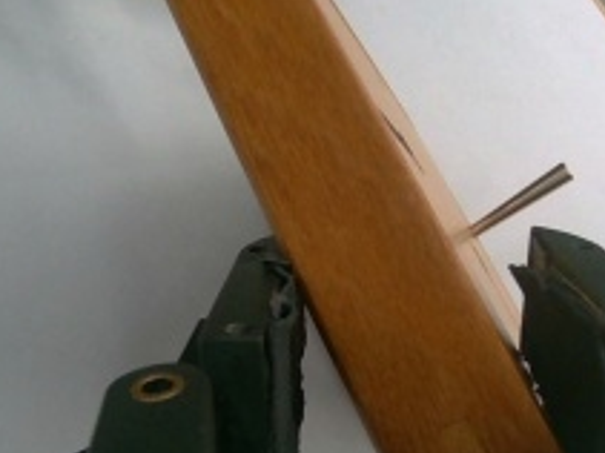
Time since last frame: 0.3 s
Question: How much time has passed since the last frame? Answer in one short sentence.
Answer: It has been 0.3 s since the last frame.

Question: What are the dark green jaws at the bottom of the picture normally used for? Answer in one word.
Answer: Gripping

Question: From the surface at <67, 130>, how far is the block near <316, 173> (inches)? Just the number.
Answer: 5.7

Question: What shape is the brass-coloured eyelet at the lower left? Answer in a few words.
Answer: Round, like a ring

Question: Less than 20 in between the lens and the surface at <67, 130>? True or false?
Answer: True

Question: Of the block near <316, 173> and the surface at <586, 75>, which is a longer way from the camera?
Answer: surface at <586, 75>

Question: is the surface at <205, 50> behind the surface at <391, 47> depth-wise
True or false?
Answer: False

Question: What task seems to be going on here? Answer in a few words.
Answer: Grasping a wooden bar

